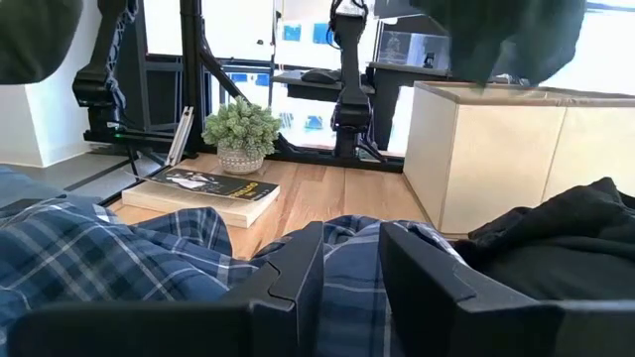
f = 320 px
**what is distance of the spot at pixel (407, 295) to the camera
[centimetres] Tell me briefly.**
Depth: 7.9 cm.

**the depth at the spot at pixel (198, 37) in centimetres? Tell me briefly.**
It's 70.1 cm away.

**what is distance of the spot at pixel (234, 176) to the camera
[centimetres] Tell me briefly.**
Its depth is about 66.5 cm.

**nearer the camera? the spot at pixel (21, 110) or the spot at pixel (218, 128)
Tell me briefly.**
Going with the spot at pixel (218, 128).

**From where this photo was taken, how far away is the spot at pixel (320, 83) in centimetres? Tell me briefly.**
It's about 111.4 cm away.

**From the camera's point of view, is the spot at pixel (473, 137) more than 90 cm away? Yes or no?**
no

